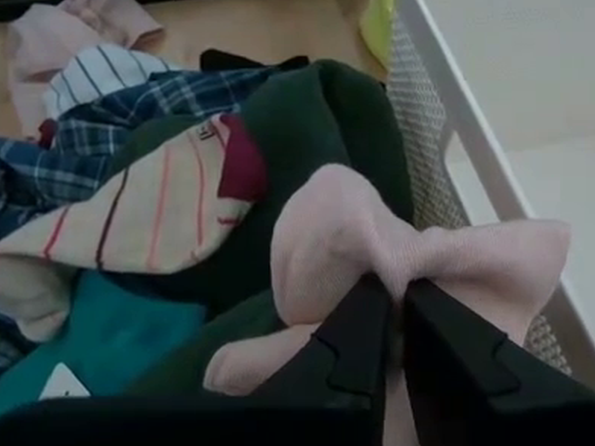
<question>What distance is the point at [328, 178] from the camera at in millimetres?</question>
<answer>119 mm.</answer>
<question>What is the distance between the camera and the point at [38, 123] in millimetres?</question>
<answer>440 mm.</answer>
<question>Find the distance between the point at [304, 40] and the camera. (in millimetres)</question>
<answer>516 mm.</answer>
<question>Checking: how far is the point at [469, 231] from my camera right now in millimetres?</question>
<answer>106 mm.</answer>
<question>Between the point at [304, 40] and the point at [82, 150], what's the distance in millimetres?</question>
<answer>278 mm.</answer>
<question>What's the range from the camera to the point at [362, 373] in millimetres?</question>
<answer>64 mm.</answer>
